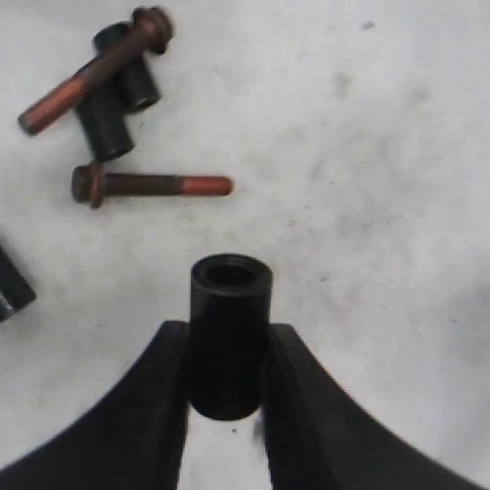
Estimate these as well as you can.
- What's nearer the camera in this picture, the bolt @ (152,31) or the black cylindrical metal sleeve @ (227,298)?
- The black cylindrical metal sleeve.
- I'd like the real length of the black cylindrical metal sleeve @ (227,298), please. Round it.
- 4 centimetres.
